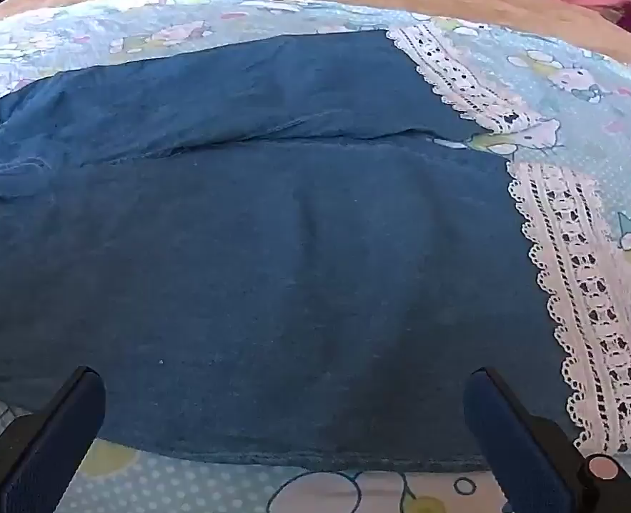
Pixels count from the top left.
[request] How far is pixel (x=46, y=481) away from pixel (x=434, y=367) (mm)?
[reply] 155 mm
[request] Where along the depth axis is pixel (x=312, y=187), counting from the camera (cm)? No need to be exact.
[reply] 26 cm
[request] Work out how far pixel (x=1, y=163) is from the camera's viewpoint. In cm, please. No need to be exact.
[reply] 28 cm
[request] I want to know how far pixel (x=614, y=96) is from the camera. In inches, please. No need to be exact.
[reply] 15 in
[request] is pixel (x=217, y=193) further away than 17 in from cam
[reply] No
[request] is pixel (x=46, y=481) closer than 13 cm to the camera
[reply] Yes
